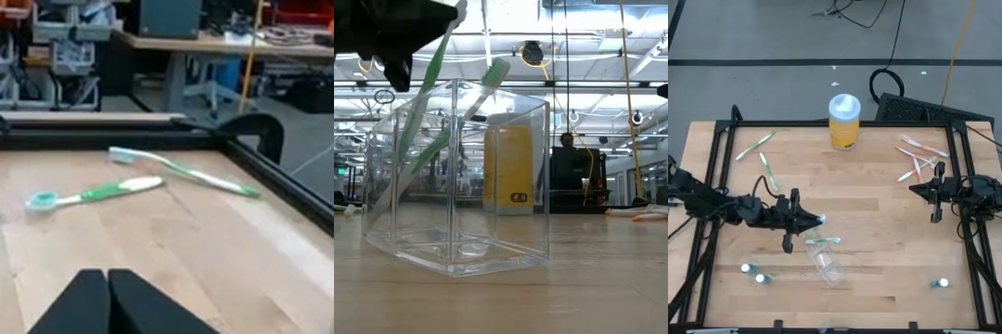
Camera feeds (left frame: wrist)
Out of the point at (225, 240) and the point at (275, 122), the one further from the camera is the point at (275, 122).
The point at (315, 2) lies at roughly 537.2 cm from the camera.
Out of the point at (49, 271) and the point at (205, 103), closest to the camera is the point at (49, 271).
From the camera's viewpoint, the farther of the point at (176, 26) and the point at (213, 277) is the point at (176, 26).
